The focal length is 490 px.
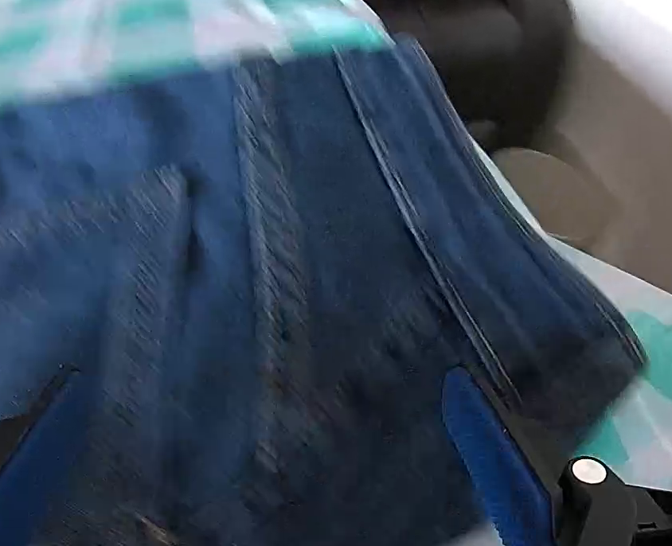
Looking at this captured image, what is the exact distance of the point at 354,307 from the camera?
5.47 inches

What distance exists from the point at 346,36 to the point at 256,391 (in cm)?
23.6

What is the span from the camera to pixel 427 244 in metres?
0.150

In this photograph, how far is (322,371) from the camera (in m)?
0.129

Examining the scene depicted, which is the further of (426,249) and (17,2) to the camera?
(17,2)

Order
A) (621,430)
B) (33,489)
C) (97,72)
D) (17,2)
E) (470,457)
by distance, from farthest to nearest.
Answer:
(17,2)
(97,72)
(621,430)
(470,457)
(33,489)

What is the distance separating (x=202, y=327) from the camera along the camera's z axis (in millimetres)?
134

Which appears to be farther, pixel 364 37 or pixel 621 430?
pixel 364 37

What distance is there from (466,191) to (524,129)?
82.7 centimetres

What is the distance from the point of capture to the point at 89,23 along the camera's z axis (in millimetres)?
296

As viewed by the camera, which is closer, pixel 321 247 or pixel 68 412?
pixel 68 412

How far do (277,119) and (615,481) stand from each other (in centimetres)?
15.1

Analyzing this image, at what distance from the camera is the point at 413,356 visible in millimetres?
133

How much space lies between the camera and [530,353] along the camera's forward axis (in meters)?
0.132

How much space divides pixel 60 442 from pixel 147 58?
247 mm

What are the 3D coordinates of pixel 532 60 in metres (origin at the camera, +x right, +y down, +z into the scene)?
(0.356, -0.363, 0.757)

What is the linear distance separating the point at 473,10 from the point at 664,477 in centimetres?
75.5

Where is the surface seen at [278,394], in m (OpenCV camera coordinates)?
(-0.015, 0.032, 0.125)

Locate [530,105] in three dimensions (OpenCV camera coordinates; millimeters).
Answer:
(374, -305, 833)

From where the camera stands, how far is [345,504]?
0.112 meters

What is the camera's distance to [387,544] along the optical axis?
0.111 metres

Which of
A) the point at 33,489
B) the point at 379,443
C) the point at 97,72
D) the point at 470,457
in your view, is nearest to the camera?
the point at 33,489

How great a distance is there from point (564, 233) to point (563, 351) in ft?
2.705
